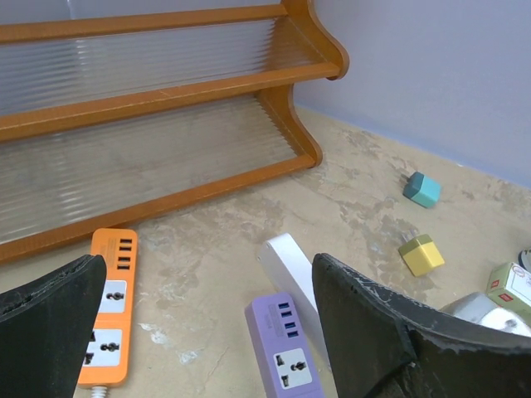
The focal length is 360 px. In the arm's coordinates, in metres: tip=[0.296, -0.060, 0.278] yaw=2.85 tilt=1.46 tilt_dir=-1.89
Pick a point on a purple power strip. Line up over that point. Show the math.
Purple power strip: at (283, 352)
Spot straight below the gripper: (162, 377)
Error right in the picture ≈ 0.119 m
Error up in the picture ≈ 0.021 m
Picture right, in the arm's axes = (cos(yaw), sin(yaw)) = (cos(2.85), sin(2.85)) = (-0.958, 0.287)
Picture up, in the arm's axes = (-sin(yaw), cos(yaw)) = (-0.287, -0.958)
Move = error right × picture right + error up × picture up = 0.119 × (-0.958, 0.287) + 0.021 × (-0.287, -0.958) = (-0.120, 0.014) m
Goal = tip + move = (0.296, -0.060) + (-0.120, 0.014) = (0.176, -0.046) m
Length of the move = √((-0.120)² + 0.014²) = 0.121 m
Already lined up (within 0.02 m)? 0.121 ≥ 0.02, so no
